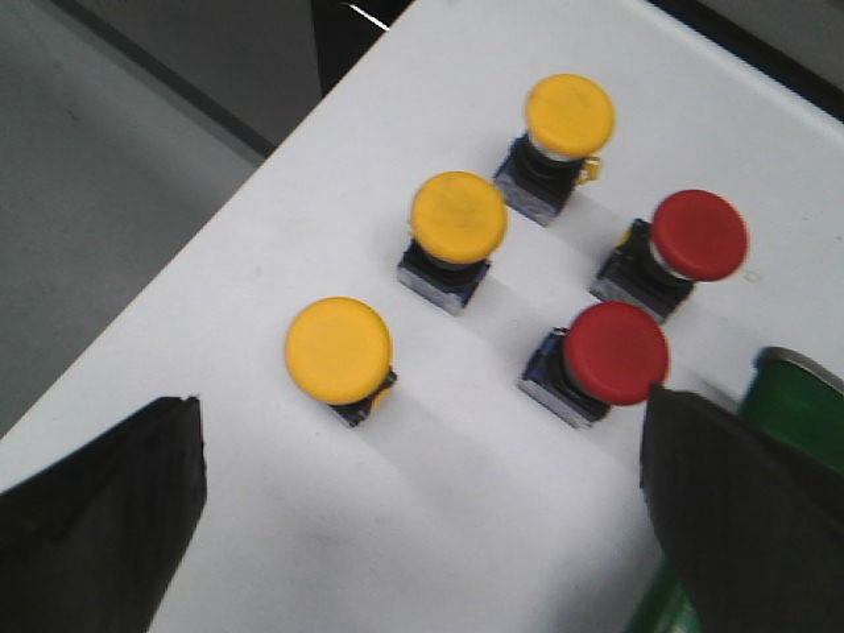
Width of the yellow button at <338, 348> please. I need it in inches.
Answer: ~1.4 inches.
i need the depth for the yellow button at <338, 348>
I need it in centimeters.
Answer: ~22.7 centimeters.
